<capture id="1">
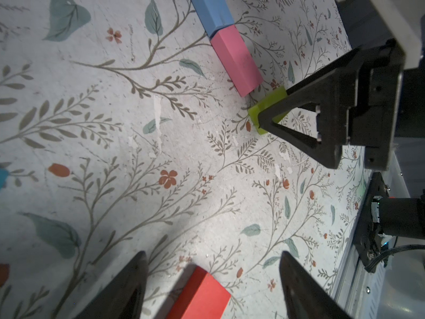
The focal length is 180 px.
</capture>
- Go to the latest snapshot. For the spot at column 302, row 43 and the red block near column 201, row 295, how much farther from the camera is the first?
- Depth difference is 173 millimetres.
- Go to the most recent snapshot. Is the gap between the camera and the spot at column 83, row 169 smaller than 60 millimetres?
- No.
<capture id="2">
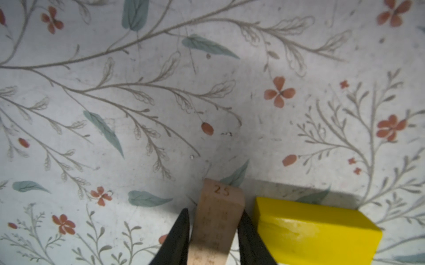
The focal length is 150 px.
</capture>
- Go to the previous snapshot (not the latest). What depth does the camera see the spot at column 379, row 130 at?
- Looks like 114 millimetres.
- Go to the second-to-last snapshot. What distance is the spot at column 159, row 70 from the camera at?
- I'd say 142 millimetres.
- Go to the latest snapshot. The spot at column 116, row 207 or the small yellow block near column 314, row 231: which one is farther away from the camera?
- That would be the spot at column 116, row 207.
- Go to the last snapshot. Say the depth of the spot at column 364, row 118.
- The spot at column 364, row 118 sits about 74 millimetres away.
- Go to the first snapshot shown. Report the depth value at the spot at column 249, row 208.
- Depth: 174 millimetres.
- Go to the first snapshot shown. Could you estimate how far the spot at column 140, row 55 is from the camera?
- 135 millimetres.
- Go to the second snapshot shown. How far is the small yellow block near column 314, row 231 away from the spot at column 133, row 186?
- Around 109 millimetres.
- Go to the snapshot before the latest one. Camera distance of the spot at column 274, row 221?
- I'd say 191 millimetres.
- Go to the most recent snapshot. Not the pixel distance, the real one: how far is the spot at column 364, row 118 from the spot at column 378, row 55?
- Approximately 27 millimetres.
